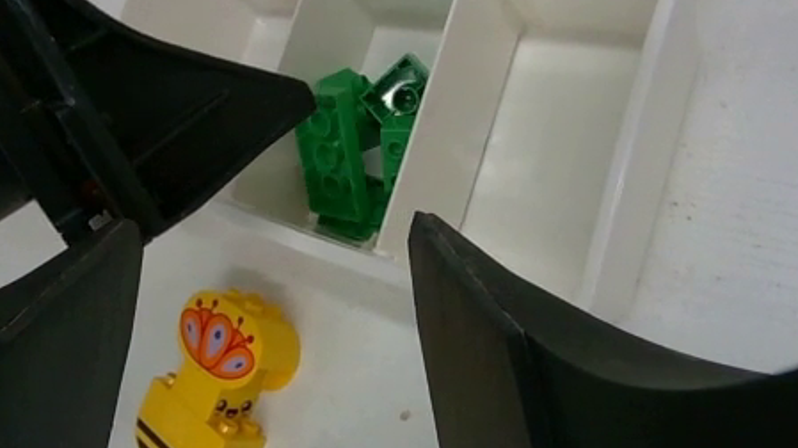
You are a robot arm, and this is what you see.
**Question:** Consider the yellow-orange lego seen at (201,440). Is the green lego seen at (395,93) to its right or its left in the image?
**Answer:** right

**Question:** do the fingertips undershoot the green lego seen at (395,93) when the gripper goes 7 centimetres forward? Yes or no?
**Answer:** yes

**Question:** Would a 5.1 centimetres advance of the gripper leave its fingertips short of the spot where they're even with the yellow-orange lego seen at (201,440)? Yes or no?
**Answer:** no

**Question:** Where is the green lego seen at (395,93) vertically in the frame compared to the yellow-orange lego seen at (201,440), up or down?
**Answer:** up

